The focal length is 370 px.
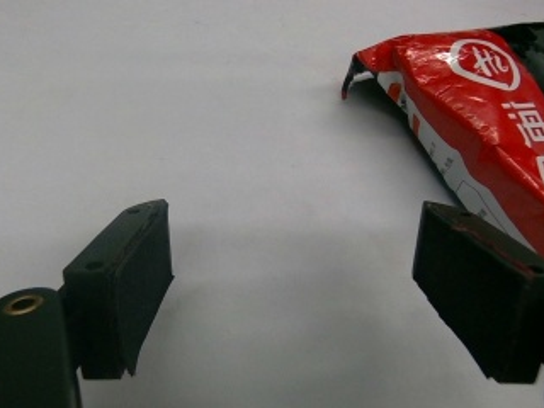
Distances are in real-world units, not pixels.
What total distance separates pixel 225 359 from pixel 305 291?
32mm

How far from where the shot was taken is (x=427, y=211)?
3.44 inches

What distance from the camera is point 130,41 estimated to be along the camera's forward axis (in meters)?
0.184

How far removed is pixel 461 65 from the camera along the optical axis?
0.135 metres

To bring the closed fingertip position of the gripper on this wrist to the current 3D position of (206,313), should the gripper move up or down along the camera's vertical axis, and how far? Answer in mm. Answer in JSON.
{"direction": "down", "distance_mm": 26}

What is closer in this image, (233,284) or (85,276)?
(85,276)

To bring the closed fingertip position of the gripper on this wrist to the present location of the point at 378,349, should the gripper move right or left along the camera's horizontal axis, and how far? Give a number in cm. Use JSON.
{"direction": "right", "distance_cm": 2.7}

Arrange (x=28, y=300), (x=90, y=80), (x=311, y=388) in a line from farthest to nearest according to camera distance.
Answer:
(x=90, y=80) → (x=311, y=388) → (x=28, y=300)

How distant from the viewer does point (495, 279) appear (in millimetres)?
69

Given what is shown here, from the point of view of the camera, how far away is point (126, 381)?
3.87 inches

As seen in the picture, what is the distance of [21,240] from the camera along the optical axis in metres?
0.117

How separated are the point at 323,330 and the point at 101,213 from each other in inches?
3.31

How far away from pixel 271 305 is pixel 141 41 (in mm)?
149

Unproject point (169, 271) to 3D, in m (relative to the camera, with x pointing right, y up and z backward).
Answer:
(-0.027, -0.017, -0.094)

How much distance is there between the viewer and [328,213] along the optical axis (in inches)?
5.40

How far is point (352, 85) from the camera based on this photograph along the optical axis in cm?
18.1

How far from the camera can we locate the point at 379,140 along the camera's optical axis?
16.2 cm

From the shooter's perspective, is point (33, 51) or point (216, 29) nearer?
point (33, 51)

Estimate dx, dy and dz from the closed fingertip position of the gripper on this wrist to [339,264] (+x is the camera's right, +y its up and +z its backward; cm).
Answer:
(1.8, -1.3, -1.2)

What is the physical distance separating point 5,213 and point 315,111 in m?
0.128

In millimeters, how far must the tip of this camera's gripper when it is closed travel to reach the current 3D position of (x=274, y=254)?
15

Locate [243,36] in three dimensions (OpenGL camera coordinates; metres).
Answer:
(-0.015, 0.090, -0.197)

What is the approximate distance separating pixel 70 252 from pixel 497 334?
0.385 ft

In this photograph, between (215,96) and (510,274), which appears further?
(215,96)

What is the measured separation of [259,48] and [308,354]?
0.152m

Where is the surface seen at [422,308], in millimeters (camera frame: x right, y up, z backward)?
(48, -34, -120)

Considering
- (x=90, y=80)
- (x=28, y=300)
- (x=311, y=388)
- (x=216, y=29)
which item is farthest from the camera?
(x=216, y=29)
